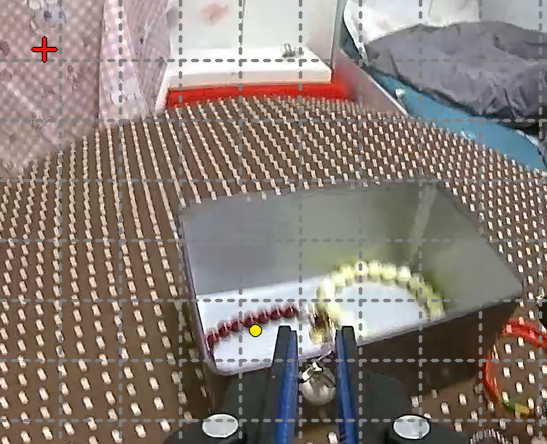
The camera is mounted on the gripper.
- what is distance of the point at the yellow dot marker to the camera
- Depth: 9.2 in.
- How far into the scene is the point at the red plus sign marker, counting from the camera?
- Maybe 32.7 in.
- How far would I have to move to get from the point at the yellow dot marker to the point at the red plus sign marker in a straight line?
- Around 34.6 in, point to point.
